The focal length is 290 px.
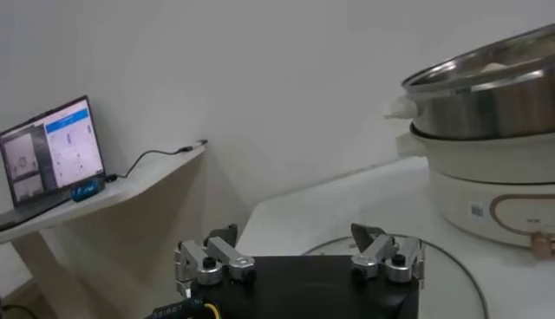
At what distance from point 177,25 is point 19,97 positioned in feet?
1.791

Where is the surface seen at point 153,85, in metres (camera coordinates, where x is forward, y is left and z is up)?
(0.767, 0.345, 0.208)

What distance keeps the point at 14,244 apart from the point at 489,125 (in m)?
1.088

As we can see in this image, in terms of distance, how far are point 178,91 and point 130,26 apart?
0.653 feet

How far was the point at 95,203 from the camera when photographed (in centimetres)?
50.6

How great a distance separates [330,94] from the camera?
715 mm

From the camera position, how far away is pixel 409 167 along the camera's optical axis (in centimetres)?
67.0

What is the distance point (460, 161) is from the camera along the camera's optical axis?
350 millimetres

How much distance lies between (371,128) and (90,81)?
0.778m

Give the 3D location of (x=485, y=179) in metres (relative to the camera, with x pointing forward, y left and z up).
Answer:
(0.332, -0.241, -0.021)

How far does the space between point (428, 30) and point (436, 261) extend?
526 mm

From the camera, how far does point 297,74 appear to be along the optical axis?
71.0 cm

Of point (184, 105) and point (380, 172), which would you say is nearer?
point (380, 172)

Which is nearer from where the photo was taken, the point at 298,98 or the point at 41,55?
the point at 298,98

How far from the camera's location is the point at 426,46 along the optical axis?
654 millimetres

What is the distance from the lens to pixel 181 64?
2.430 feet

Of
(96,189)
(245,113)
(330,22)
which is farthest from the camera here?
(245,113)

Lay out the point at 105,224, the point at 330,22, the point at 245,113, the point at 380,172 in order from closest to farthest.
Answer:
the point at 330,22, the point at 380,172, the point at 245,113, the point at 105,224

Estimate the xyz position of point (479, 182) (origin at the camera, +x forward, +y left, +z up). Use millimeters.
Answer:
(341, -240, -24)

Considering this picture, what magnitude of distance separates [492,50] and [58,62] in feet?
3.368

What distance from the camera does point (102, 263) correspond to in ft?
3.192

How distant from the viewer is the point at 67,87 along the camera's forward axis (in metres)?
0.802

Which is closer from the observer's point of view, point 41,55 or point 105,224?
point 41,55
